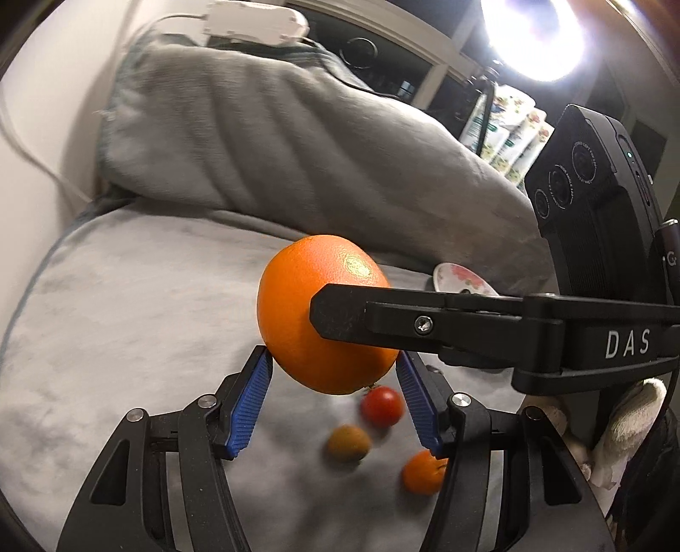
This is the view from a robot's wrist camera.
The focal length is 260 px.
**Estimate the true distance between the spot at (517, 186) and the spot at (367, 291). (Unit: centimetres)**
65.4 centimetres

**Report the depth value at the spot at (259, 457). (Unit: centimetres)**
13.3 centimetres

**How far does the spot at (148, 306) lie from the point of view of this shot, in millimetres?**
171 millimetres

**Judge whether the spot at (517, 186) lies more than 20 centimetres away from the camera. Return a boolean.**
True

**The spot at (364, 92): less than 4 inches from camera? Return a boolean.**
False

